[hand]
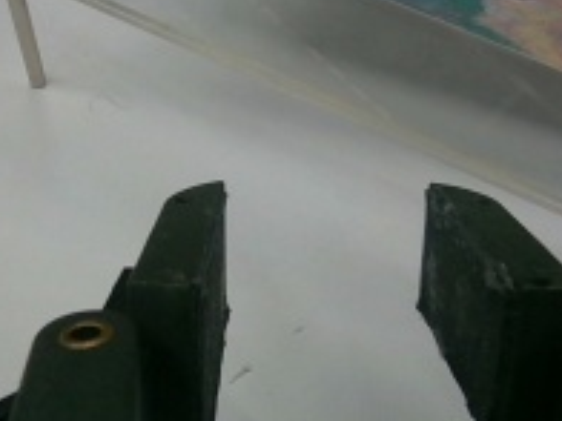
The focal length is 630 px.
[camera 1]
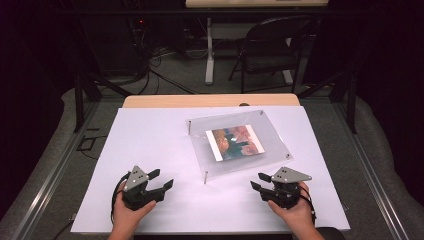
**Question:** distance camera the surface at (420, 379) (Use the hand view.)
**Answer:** 15.8 cm

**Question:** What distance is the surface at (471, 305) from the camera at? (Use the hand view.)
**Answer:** 8.3 cm

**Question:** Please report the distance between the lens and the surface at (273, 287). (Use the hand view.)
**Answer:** 17.5 cm

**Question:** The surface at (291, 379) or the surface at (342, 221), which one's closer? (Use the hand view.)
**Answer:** the surface at (291, 379)

